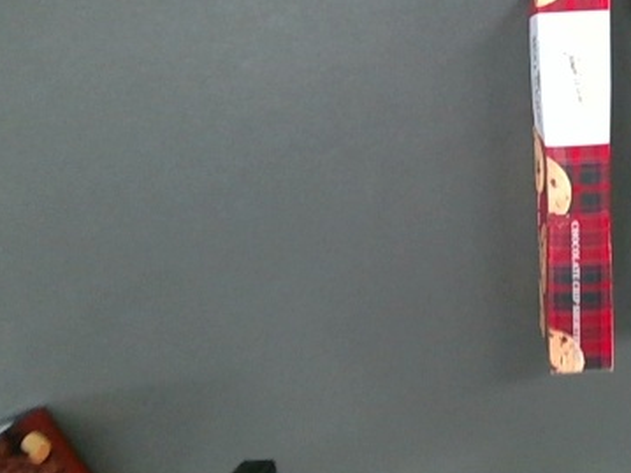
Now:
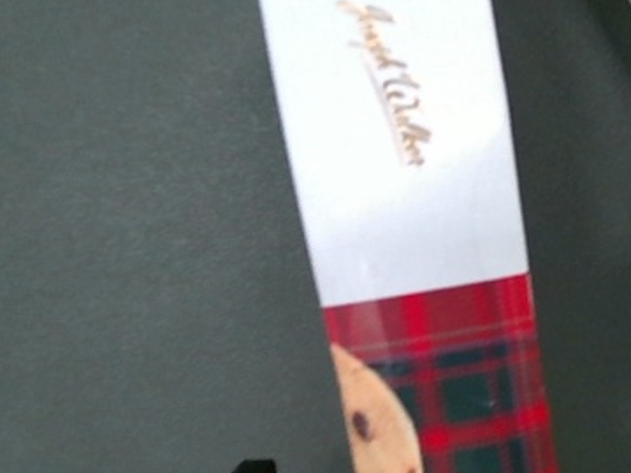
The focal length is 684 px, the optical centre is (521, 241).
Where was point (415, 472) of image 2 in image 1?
[568, 198]
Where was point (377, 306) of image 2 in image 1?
[563, 148]
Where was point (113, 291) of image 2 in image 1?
[416, 126]
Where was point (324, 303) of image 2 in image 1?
[545, 145]
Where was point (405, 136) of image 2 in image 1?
[578, 97]
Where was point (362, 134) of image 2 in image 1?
[566, 95]
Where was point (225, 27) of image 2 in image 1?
[478, 15]
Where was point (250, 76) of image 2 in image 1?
[486, 38]
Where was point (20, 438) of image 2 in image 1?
[370, 184]
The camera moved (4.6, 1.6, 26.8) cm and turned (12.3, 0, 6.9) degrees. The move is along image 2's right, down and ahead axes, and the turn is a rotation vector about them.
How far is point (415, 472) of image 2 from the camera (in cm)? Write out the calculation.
In image 1: (568, 198)
Lens distortion: small
Without the rotation = (568, 198) rotated by (-12.3, 0, -6.9) degrees = (572, 340)
Parallax in x = 572 - 415 = 157 px
Pixels from centre = 572 - 521 = 51 px
Depth = (focal length · move right - pixels from centre · move ahead) / parallax = (684 · 4.6 - 51 · 26.8) / 157 = (3146.4 - 1366.8) / 157 = 1779.6 / 157 = 11.3 cm
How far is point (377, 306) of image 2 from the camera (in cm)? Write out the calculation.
In image 1: (563, 148)
Lens distortion: small
Without the rotation = (563, 148) rotated by (-12.3, 0, -6.9) degrees = (560, 291)
Parallax in x = 560 - 377 = 183 px
Pixels from centre = 560 - 521 = 39 px
Depth = (focal length · move right - pixels from centre · move ahead) / parallax = (684 · 4.6 - 39 · 26.8) / 183 = (3146.4 - 1045.2) / 183 = 2101.2 / 183 = 11.5 cm
